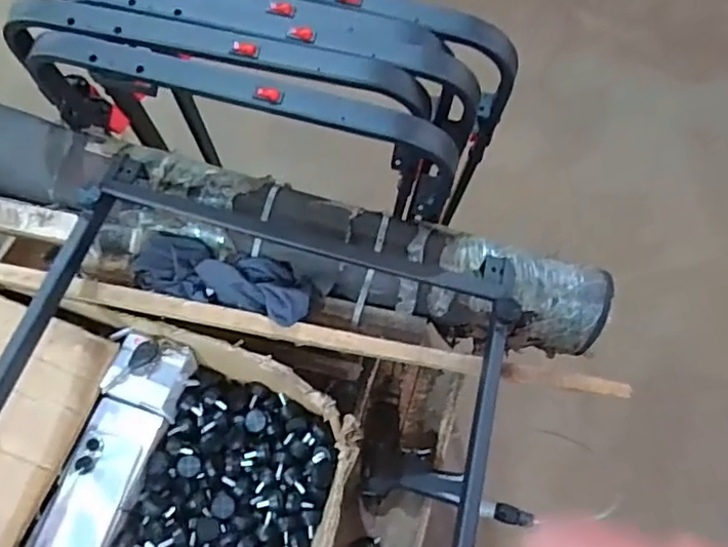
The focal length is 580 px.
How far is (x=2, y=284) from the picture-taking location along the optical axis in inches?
26.37

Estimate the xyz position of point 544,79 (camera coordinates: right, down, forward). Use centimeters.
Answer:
(67.8, -72.4, 225.8)

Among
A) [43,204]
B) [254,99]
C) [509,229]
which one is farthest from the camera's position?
[509,229]

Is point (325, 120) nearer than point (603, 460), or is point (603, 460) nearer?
point (325, 120)

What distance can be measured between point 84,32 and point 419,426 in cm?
64.7

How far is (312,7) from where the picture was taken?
63.6cm

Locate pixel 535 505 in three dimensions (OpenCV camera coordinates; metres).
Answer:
(0.454, 0.616, 1.532)

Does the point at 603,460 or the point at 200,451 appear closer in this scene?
the point at 200,451

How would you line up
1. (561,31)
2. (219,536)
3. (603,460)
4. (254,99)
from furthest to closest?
(561,31), (603,460), (219,536), (254,99)

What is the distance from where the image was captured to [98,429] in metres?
0.676

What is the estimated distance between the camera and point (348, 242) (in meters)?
0.702

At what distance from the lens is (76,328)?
678 millimetres

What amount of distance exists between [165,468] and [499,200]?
6.421 feet

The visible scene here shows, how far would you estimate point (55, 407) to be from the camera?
2.139ft

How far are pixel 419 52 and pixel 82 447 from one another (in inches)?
23.08

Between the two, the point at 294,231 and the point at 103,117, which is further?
the point at 103,117

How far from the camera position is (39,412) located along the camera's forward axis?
64.3cm

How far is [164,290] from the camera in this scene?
0.686 meters

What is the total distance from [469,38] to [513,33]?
1797mm

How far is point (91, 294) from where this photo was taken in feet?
2.199

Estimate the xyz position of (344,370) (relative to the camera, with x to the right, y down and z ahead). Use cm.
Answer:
(-2.8, 13.4, 78.8)

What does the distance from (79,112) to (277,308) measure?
0.369 meters

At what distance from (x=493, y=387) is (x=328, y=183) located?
1.681 meters
